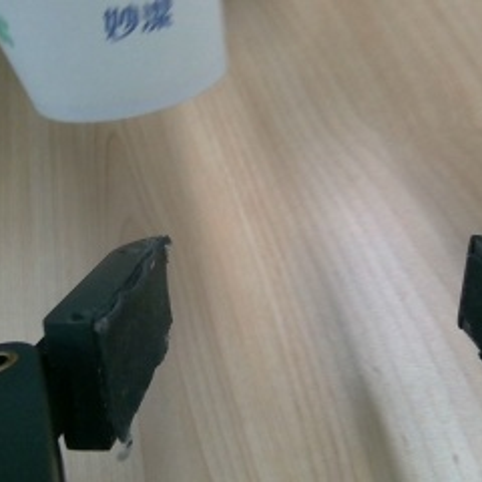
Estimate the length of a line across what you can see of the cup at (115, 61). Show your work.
Actual size ≈ 4.9 cm
Endpoints: (11, 61), (225, 61)
Size in the image = 225 - 11 = 214 px
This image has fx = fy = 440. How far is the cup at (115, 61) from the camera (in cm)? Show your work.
Distance = focal length * actual size / size in the image = 440 * 4.9 / 214 = 10.1 cm
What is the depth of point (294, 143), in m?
0.223
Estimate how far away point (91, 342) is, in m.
0.065
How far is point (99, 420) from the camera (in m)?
0.068
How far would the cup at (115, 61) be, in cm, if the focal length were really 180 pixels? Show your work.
Distance = focal length * actual size / size in the image = 180 * 4.9 / 214 = 4.1 cm
